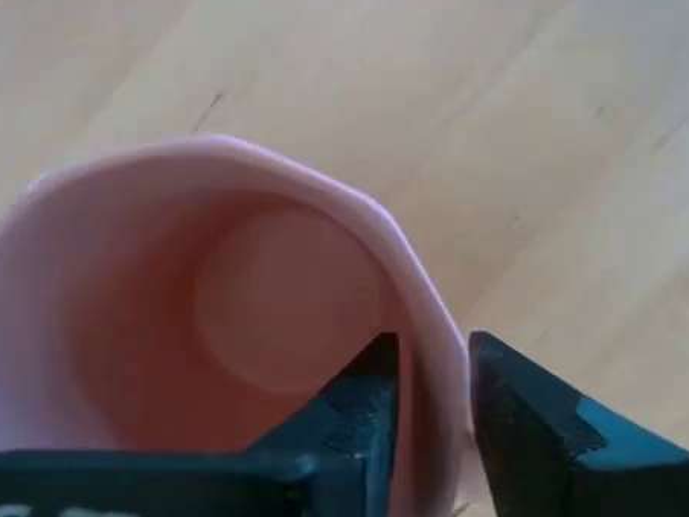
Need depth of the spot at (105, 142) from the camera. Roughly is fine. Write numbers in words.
Seventeen centimetres
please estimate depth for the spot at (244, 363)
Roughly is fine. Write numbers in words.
Seventeen centimetres
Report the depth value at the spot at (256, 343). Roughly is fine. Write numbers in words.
Seventeen centimetres
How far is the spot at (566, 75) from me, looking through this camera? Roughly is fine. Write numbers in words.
Sixteen centimetres
